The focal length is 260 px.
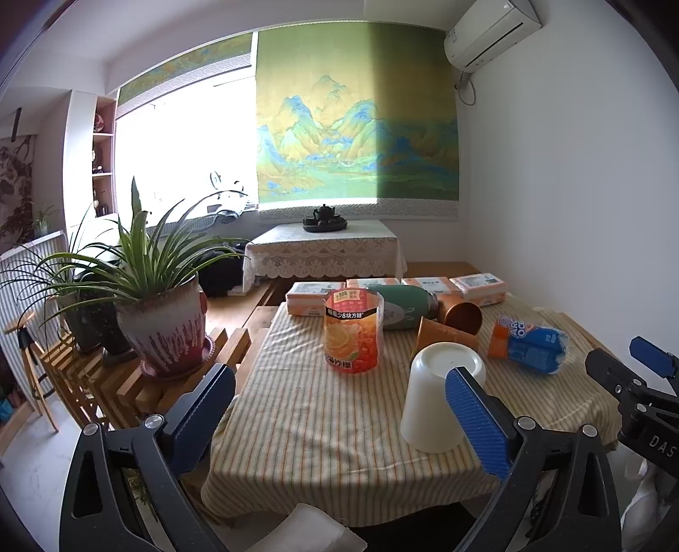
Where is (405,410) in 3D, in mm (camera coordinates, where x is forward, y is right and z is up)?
(231, 63, -118)

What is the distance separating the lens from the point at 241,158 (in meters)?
2.200

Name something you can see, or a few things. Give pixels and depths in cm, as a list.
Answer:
- white cup (439, 399): 19.2 cm
- striped tablecloth (306, 420): 26.7 cm
- orange snack pack (352, 331): 31.4 cm
- potted plant (158, 314): 28.8 cm

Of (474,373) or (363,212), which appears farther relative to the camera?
(363,212)

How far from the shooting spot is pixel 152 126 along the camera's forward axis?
1962 mm

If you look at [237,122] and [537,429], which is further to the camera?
[237,122]

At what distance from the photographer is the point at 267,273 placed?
1.201 metres

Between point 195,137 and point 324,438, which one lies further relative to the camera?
point 195,137

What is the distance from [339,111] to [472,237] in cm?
129.5

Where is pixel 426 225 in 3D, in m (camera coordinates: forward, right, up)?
(1.781, 0.615, 0.459)

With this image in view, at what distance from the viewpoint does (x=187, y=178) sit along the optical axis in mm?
2246

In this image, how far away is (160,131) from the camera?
2001 mm

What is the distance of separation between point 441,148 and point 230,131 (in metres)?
1.967

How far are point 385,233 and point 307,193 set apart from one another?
2.527 feet

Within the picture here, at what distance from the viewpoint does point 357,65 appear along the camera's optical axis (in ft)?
4.362

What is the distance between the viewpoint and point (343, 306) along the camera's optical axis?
38.4cm

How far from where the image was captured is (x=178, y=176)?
2.225m

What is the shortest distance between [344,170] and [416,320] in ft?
4.953
